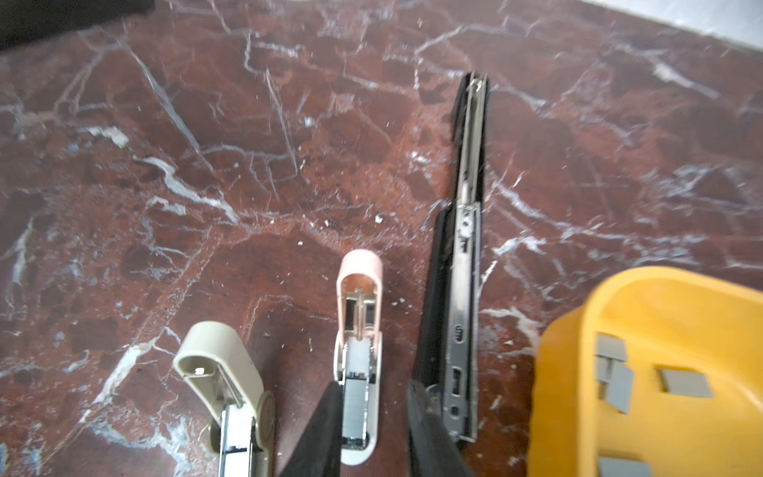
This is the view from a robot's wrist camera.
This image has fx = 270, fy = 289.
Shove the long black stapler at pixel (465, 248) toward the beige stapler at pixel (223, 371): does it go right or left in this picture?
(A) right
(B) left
B
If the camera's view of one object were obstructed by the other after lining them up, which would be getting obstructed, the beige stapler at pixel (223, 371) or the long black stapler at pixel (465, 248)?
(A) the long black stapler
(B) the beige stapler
A
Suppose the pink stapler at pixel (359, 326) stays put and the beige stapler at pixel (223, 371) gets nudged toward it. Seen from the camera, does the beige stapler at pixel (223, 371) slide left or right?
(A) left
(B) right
B
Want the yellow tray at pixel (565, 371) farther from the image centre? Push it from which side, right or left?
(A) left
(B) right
A
